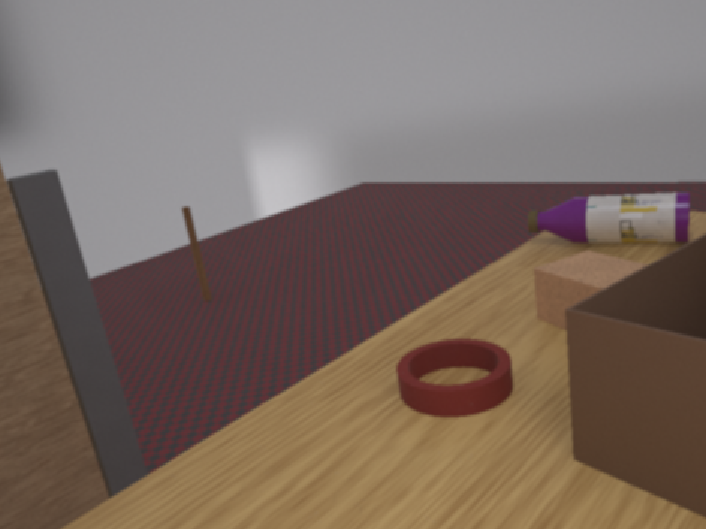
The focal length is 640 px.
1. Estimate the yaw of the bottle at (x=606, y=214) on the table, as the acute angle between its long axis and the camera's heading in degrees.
60°
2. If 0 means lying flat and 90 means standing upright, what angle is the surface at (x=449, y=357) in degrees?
90°
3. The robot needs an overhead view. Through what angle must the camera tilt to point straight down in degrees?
73°
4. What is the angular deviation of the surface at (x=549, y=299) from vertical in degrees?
0°
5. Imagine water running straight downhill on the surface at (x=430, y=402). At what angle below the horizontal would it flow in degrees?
90°
